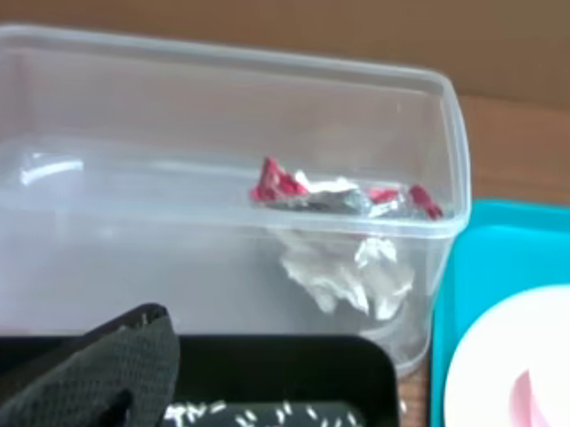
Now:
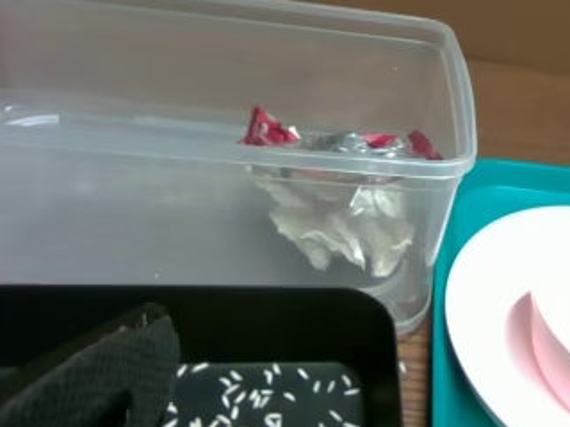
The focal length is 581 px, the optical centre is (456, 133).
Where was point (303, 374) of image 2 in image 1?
[312, 414]
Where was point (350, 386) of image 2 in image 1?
[354, 425]
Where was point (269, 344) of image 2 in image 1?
[281, 384]
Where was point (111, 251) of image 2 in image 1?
[135, 297]
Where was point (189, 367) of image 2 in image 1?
[208, 407]
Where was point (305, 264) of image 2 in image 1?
[313, 308]
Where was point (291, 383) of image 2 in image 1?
[301, 422]
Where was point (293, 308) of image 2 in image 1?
[302, 353]
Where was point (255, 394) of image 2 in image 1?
out of view
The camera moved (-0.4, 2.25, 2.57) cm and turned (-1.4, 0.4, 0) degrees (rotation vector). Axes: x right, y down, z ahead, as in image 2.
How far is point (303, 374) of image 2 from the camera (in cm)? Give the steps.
In image 1: (312, 414)
Lens distortion: small
With the camera's turn undone = (312, 414) rotated by (1.4, -0.4, 0) degrees = (309, 397)
Disparity in y = 397 - 374 = 23 px
Pixels from centre = 397 - 133 = 264 px
Depth = (focal length * move down - pixels from centre * move ahead) / disparity = (581 * 2.25 - 264 * 2.57) / 23 = (1307.25 - 678.48) / 23 = 628.77 / 23 = 27.3 cm
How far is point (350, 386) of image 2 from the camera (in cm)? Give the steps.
In image 1: (354, 425)
Lens distortion: small
With the camera's turn undone = (354, 425) rotated by (1.4, -0.4, 0) degrees = (351, 408)
Disparity in y = 408 - 386 = 22 px
Pixels from centre = 408 - 133 = 275 px
Depth = (focal length * move down - pixels from centre * move ahead) / disparity = (581 * 2.25 - 275 * 2.57) / 22 = (1307.25 - 706.75) / 22 = 600.5 / 22 = 27.3 cm
